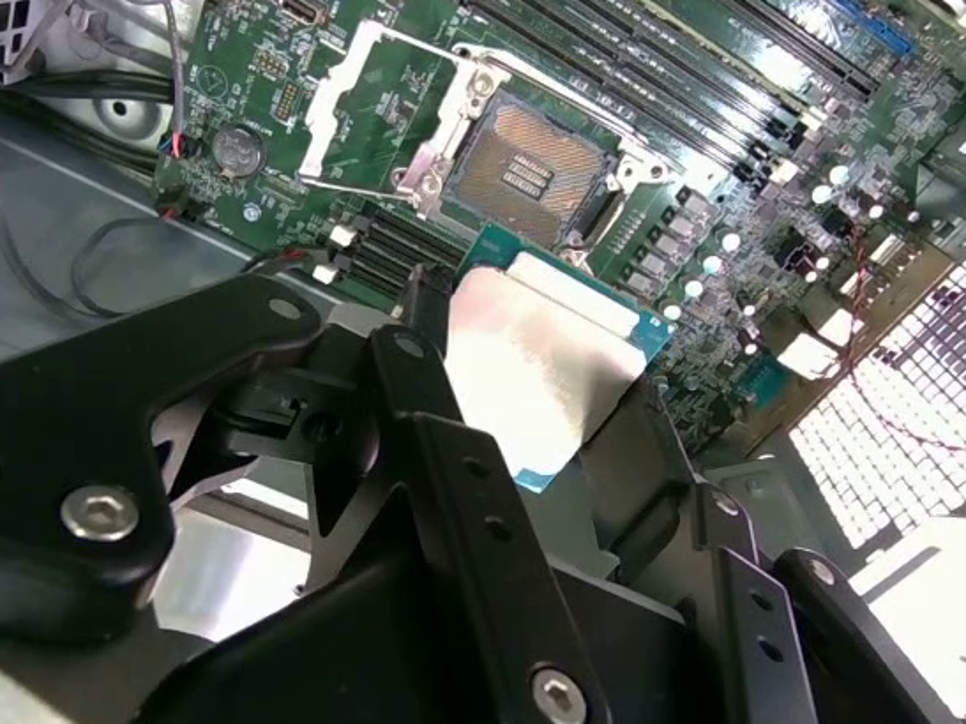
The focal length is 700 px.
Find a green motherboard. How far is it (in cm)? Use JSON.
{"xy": [700, 143], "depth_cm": 29.0}
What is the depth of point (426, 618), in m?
0.073
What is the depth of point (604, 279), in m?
0.328
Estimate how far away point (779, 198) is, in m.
0.303
